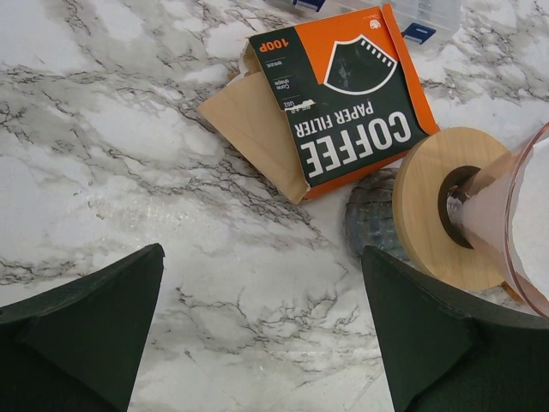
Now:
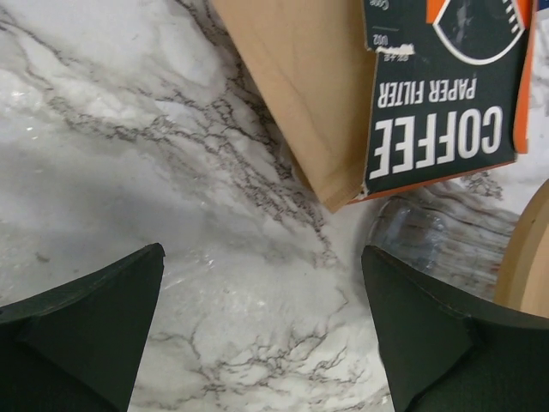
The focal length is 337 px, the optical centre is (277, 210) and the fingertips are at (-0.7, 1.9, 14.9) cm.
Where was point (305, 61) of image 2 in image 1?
[256, 126]
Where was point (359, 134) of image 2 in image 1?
[296, 155]
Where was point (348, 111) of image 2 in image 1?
[289, 144]
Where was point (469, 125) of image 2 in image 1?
[378, 129]
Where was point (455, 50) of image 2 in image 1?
[346, 91]
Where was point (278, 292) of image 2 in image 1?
[290, 269]
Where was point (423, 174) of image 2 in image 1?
[351, 166]
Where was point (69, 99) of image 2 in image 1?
[148, 181]
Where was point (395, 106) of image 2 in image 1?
[312, 134]
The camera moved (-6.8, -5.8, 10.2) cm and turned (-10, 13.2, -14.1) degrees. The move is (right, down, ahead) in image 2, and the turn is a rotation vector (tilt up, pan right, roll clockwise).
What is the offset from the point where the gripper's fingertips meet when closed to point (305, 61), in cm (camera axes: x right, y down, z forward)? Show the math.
In image 1: (256, 126)
Lens distortion: small
Without the rotation = (256, 126) rotated by (10, -13.2, 14.1) degrees = (204, 43)
Parallax in x = 204 - 305 = -101 px
Pixels from centre = 204 - 277 = -73 px
Depth = (focal length * move right - pixels from centre * move ahead) / parallax = (337 * (-6.8) - (-73) * 10.2) / (-101) = (-2291.6 - (-744.6)) / (-101) = -1547 / (-101) = 15.3 cm
Right of the camera = (x - centre x) * depth / focal length = (305 - 277) * 15.3 / 337 = 1.3 cm
Down from the camera = (y - centre y) * depth / focal length = (61 - 210) * 15.3 / 337 = -6.8 cm
Offset = (right, down, depth) - fingertips = (1.3, -6.8, 15.3) - (-0.7, 1.9, 14.9) = (2.0, -8.7, 0.4) cm
Between the fingers? no
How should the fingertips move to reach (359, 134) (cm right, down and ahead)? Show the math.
In image 1: (296, 155)
Lens distortion: small
Without the rotation = (296, 155) rotated by (10, -13.2, 14.1) degrees = (239, 89)
Parallax in x = 239 - 359 = -120 px
Pixels from centre = 239 - 277 = -38 px
Depth = (focal length * move right - pixels from centre * move ahead) / parallax = (337 * (-6.8) - (-38) * 10.2) / (-120) = (-2291.6 - (-387.6)) / (-120) = -1904 / (-120) = 15.9 cm
Right of the camera = (x - centre x) * depth / focal length = (359 - 277) * 15.9 / 337 = 3.9 cm
Down from the camera = (y - centre y) * depth / focal length = (134 - 210) * 15.9 / 337 = -3.6 cm
Offset = (right, down, depth) - fingertips = (3.9, -3.6, 15.9) - (-0.7, 1.9, 14.9) = (4.6, -5.5, 1.0) cm
Between the fingers? no
